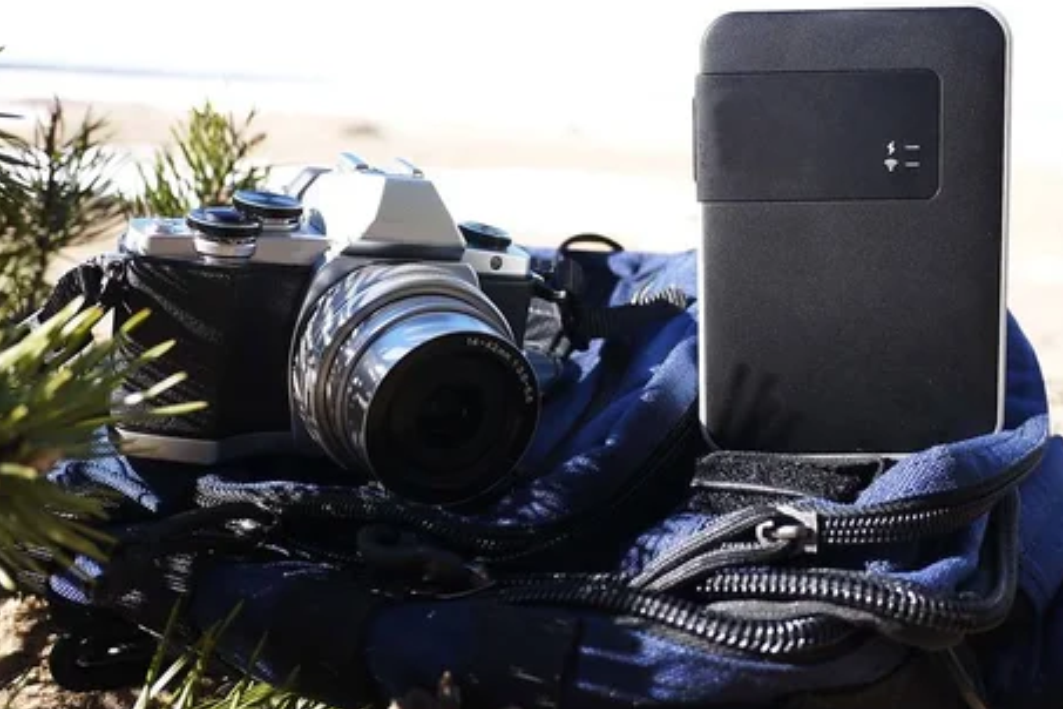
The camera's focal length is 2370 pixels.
Quick one: depth of the black portable hard drive at (852, 228)? No need to be exact. Tell me briefly.
It's 68cm away.
I'm wondering whether the black portable hard drive at (852, 228) is less wide than 6.5cm.
No.
I'm curious how long the black portable hard drive at (852, 228) is. No need to be exact. Tell me briefly.
around 13cm
